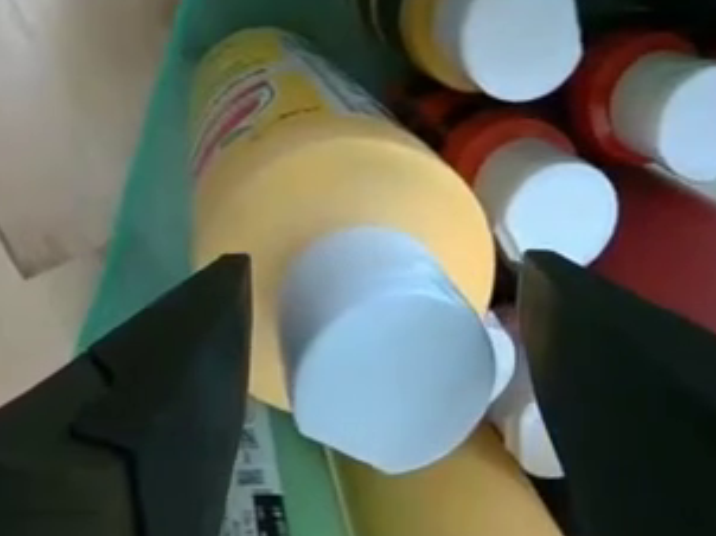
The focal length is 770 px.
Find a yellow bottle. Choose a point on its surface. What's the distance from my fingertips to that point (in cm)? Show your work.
Where the fingertips would meet: at (407, 291), depth: about 10.9 cm
Yellow bottle: at (352, 217), depth: about 11.9 cm
Ahead = object depth - fingertip depth = 11.9 - 10.9 = 1.0 cm
Right of the fingertips: about -0.8 cm
Down from the fingertips: about -1.0 cm
Total distance = sqrt(ahead^2 + right^2 + down^2) = sqrt(1.0^2 + (-0.8)^2 + (-1.0)^2) = 1.6 cm
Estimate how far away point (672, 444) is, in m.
0.070
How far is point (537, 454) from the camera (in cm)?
18.2
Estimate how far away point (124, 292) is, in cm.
26.1
